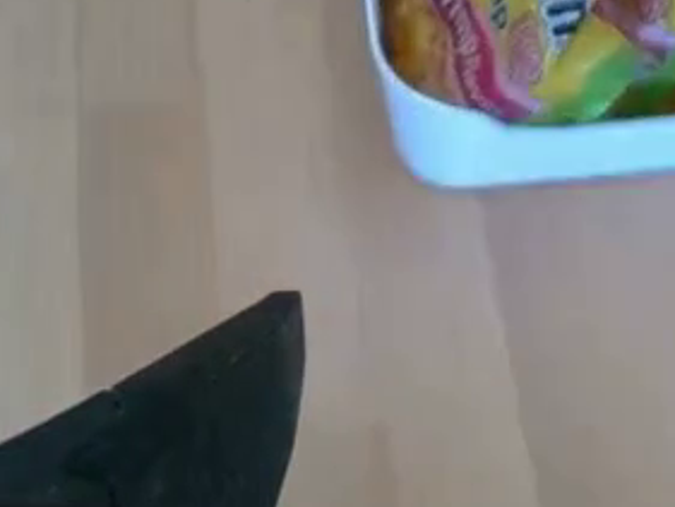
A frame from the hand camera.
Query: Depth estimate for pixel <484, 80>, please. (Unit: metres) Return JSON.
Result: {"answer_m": 0.213}
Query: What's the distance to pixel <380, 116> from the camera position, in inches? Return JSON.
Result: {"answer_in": 11.5}
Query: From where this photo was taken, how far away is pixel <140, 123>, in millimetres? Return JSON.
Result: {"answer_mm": 298}
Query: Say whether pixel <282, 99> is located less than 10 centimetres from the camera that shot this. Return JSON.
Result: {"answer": false}
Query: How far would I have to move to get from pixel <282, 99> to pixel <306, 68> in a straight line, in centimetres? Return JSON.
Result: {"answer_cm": 1.6}
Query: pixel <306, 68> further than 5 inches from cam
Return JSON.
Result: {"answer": true}
